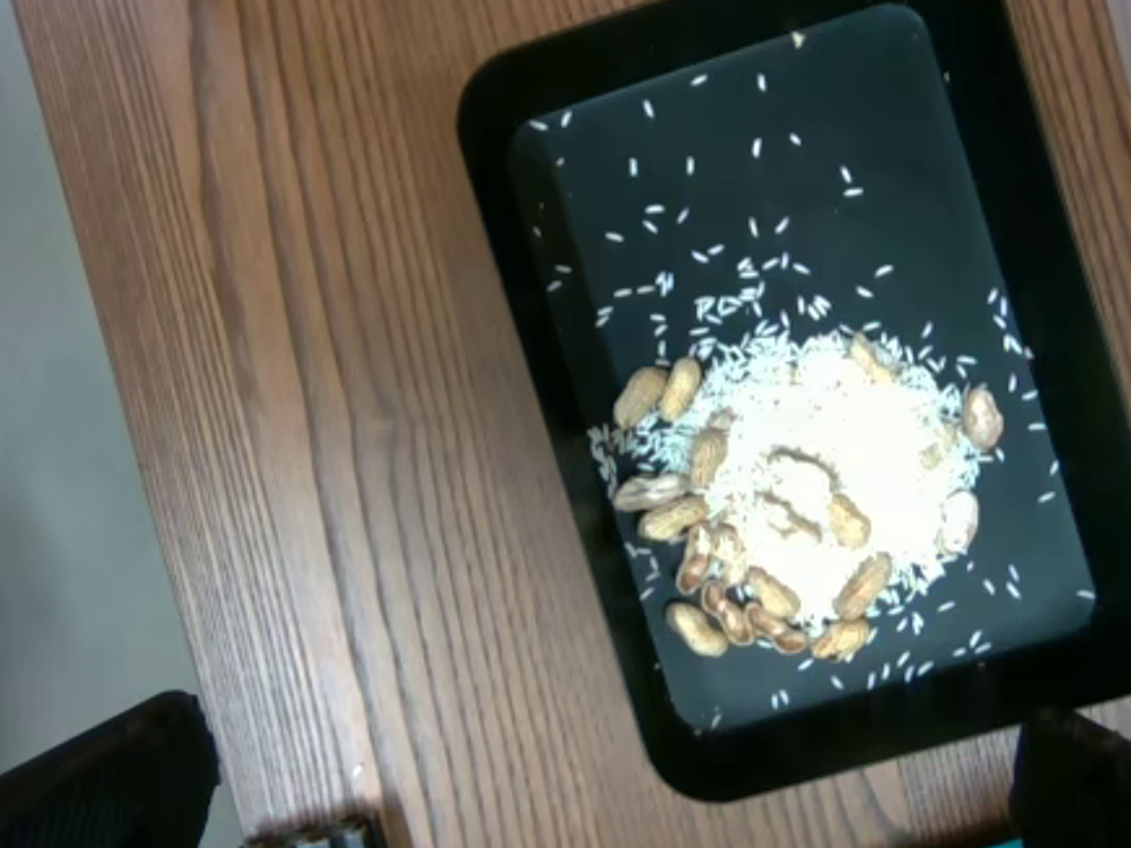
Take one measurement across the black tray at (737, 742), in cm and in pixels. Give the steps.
Actual span ≈ 19.2 cm
Edges: (556, 449), (1086, 288)
Span in pixels = √((1086 - 556)² + (449 - 288)²) = 554 px
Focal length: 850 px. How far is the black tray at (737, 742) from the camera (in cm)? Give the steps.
Depth = focal length × actual span / span in pixels = 850 × 19.2 / 554 = 29.5 cm
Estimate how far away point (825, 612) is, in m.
0.318
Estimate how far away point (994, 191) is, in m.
0.307
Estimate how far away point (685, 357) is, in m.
0.322
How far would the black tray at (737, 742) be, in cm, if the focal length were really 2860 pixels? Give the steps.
Depth = focal length × actual span / span in pixels = 2860 × 19.2 / 554 = 99.1 cm
